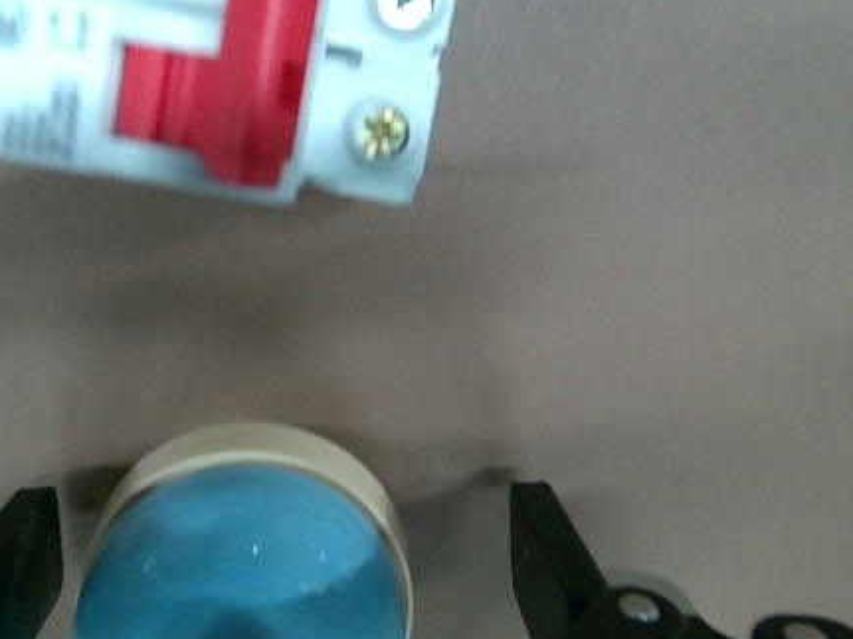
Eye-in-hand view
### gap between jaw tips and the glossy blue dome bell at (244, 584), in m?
0.047 metres.

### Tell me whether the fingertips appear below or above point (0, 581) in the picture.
Above.

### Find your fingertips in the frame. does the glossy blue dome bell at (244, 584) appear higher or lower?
Lower.

